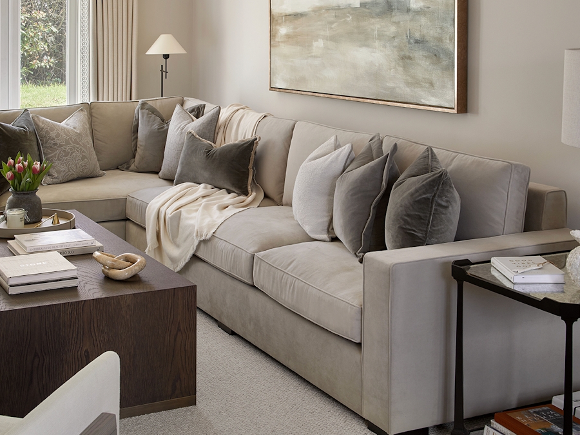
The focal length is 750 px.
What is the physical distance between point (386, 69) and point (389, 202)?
1265 millimetres

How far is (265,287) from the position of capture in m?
3.06

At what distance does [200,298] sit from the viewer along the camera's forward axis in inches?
146

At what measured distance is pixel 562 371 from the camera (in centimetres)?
270

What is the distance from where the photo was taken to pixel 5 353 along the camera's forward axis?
91.5 inches

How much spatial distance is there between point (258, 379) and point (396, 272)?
916 millimetres

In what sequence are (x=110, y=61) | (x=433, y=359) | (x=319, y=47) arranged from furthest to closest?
1. (x=110, y=61)
2. (x=319, y=47)
3. (x=433, y=359)

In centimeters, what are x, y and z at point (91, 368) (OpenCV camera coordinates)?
(-45, 34, 168)

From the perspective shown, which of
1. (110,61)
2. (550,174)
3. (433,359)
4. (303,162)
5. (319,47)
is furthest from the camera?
(110,61)

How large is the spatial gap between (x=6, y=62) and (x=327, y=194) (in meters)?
3.39

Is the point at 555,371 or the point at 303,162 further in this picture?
the point at 303,162

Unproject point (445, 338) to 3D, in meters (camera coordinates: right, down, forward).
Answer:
(0.51, 0.40, 2.47)

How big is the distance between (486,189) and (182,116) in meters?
2.55

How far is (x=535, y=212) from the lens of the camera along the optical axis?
2831mm

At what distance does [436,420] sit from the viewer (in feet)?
8.20

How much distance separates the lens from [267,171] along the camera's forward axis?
4.13 m

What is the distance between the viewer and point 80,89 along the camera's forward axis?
5940mm

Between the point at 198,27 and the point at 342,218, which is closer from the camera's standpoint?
the point at 342,218

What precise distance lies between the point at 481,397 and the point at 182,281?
1.11m

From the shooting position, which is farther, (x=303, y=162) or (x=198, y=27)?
(x=198, y=27)

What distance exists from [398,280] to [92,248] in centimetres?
130

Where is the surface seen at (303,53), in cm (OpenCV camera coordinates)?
(8, -101, 463)

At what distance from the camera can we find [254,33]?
530 cm
